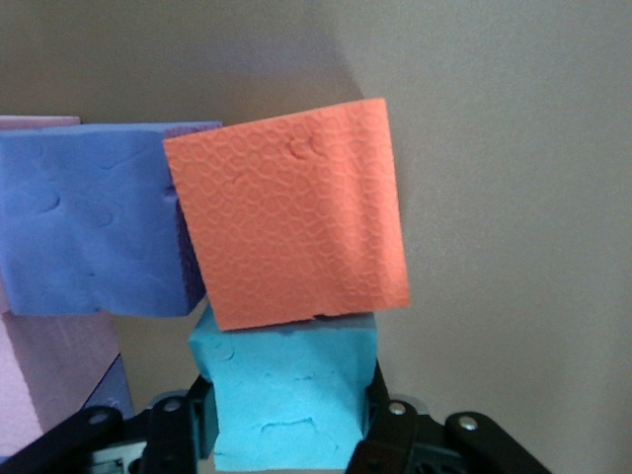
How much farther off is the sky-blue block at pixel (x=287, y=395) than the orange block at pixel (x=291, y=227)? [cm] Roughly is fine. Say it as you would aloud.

Two centimetres

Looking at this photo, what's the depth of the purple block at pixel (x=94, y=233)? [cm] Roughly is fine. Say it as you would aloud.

Eleven centimetres

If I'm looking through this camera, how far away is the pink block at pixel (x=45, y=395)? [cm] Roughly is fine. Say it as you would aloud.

Fourteen centimetres

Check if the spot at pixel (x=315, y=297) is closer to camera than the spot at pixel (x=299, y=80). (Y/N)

Y

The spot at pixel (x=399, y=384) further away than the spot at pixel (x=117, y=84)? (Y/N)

Y

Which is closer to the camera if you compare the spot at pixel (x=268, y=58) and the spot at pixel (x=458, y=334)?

The spot at pixel (x=268, y=58)

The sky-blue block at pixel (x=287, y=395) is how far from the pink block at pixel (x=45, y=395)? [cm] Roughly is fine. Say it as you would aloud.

Nine centimetres

